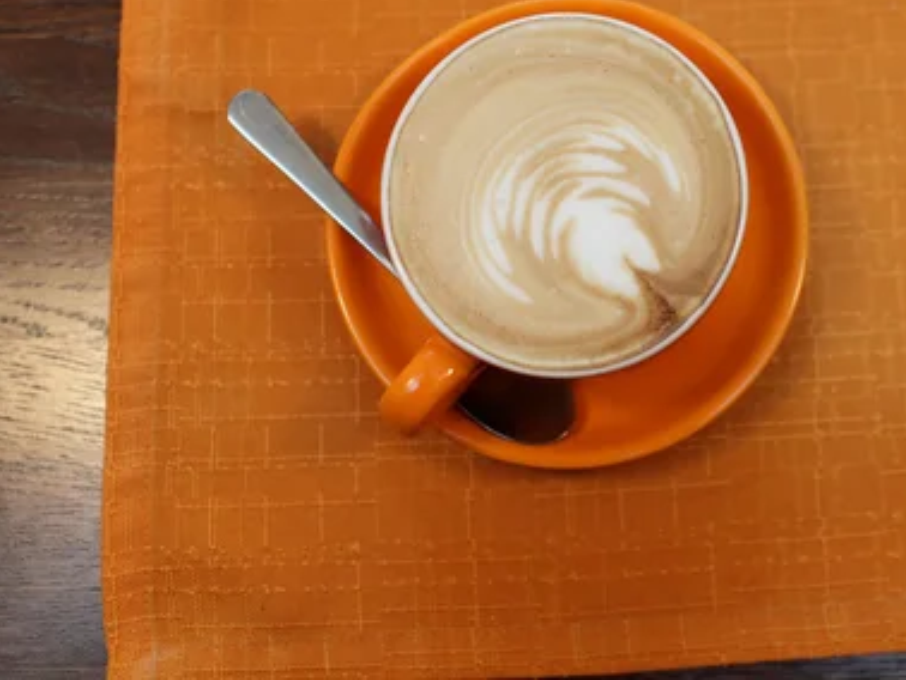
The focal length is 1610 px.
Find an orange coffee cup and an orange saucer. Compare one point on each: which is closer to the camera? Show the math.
Orange coffee cup: at (456, 343), depth ≈ 42.2 cm
Orange saucer: at (641, 386), depth ≈ 47.4 cm
Comparison: 42.2 < 47.4
Closer to the camera: orange coffee cup
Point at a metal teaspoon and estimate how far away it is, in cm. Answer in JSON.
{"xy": [315, 178], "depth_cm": 45.9}
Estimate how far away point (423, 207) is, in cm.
42.9
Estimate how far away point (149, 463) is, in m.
0.486
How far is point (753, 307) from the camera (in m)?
0.472
